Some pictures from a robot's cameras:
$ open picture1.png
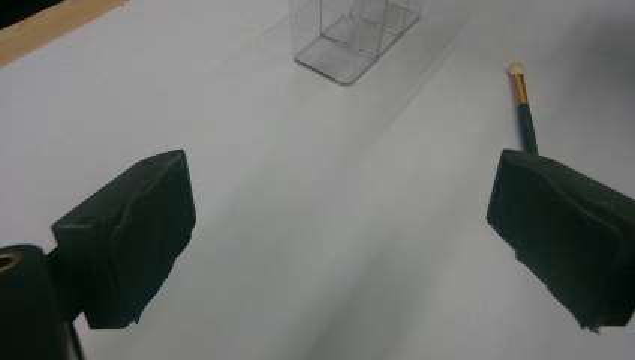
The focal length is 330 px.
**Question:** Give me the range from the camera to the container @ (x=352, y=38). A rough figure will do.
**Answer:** 0.23 m.

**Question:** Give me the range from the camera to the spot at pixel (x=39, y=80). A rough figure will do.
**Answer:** 0.27 m.

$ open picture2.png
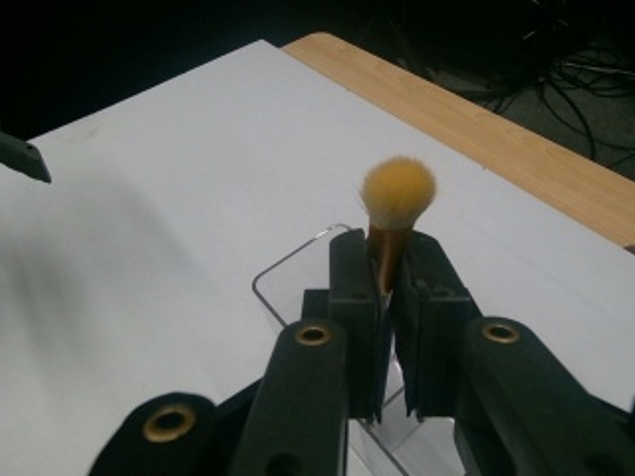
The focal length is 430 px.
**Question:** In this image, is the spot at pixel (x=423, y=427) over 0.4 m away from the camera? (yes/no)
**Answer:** No.

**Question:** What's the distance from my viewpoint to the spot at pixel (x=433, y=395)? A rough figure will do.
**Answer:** 0.08 m.

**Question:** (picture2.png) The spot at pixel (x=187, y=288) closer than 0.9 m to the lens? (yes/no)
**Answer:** Yes.

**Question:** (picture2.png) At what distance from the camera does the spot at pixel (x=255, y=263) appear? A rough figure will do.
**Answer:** 0.36 m.

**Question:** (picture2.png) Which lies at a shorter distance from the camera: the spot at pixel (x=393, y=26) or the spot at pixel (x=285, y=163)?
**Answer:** The spot at pixel (x=285, y=163).

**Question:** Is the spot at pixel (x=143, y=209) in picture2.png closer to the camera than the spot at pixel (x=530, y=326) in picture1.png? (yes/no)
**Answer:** No.

